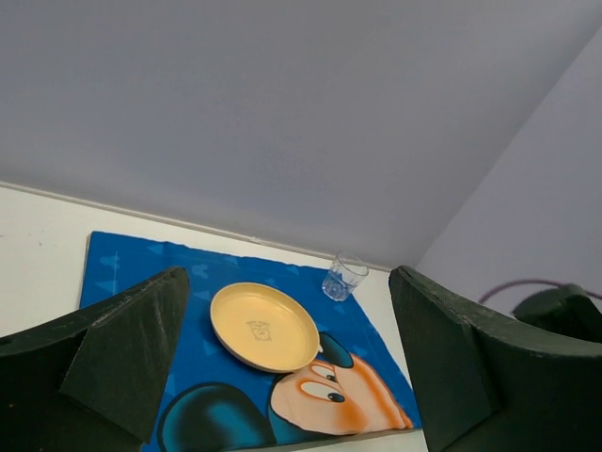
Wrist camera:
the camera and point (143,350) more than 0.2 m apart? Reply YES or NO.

NO

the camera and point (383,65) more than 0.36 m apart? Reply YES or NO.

YES

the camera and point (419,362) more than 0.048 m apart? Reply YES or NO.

YES

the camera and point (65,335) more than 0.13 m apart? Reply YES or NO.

NO

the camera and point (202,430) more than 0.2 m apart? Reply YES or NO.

YES

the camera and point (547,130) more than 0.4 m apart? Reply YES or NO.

YES

